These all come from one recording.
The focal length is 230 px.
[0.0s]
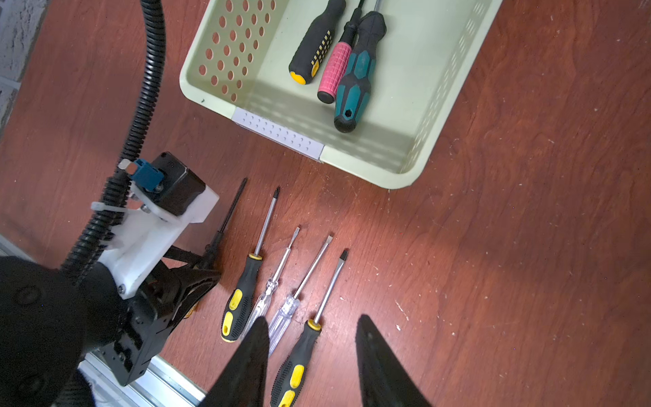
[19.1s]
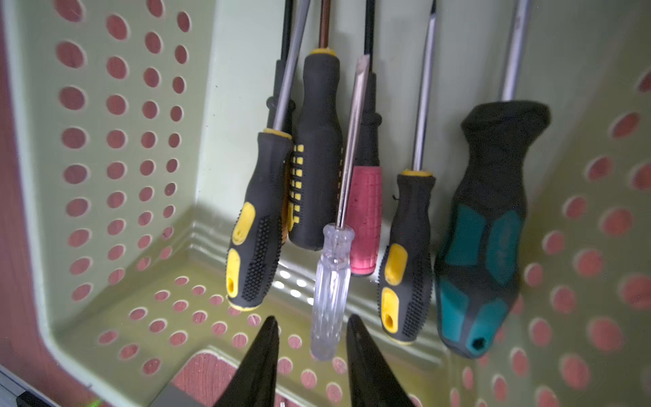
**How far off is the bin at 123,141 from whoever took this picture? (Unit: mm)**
About 109 millimetres.

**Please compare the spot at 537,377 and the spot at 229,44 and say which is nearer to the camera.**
The spot at 537,377.

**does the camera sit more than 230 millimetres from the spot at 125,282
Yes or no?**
No.

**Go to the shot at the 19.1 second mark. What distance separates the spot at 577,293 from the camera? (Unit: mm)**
About 82 millimetres.

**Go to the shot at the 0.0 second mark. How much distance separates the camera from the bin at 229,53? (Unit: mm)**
About 231 millimetres.

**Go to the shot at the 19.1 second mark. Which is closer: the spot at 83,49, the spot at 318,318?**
The spot at 83,49.

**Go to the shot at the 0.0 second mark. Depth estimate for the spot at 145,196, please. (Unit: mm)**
About 153 millimetres.

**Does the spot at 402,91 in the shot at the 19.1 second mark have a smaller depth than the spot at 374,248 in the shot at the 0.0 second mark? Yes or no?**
Yes.

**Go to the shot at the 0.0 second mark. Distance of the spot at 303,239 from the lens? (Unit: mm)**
About 242 millimetres.

